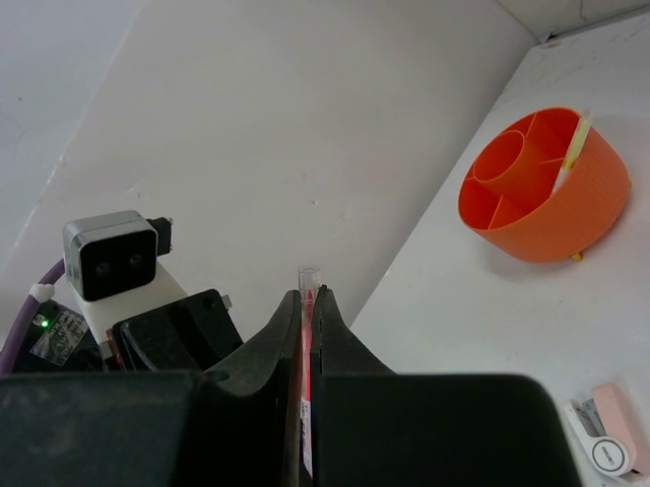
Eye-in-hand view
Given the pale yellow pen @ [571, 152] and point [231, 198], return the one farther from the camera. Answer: Farther: point [231, 198]
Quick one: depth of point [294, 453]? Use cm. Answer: Somewhere near 7.2 cm.
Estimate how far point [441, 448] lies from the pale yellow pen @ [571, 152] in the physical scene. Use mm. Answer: Best guess: 388 mm.
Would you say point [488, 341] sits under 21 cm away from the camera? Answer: No.
